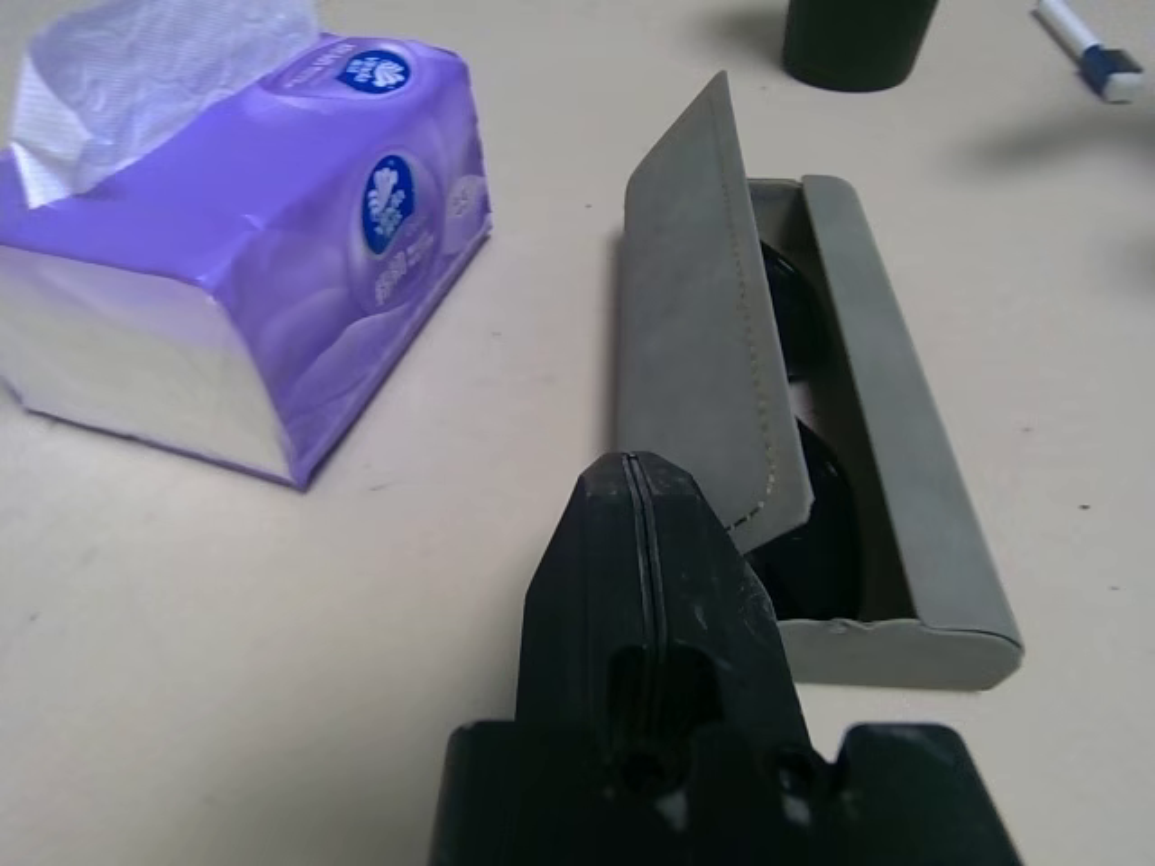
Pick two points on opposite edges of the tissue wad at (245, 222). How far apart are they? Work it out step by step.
Actual size ≈ 10.2 cm
Edges: (245, 89), (245, 468)
Size in the image = 468 − 89 = 379 px
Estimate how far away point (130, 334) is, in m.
0.16
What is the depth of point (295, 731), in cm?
14.4
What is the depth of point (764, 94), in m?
0.34
